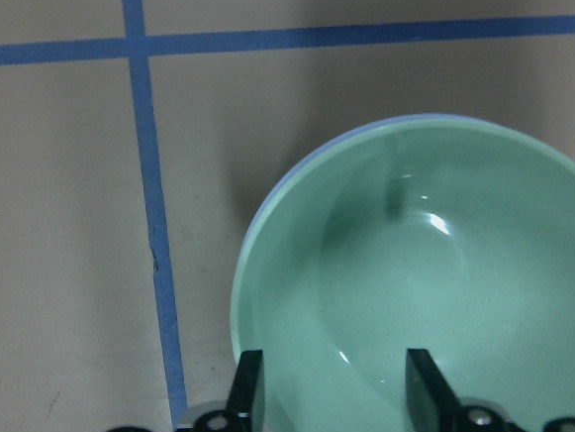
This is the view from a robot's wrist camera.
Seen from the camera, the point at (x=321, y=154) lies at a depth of 6.6 inches.
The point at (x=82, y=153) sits 9.3 inches from the camera.
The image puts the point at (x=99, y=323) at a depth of 9.9 inches.
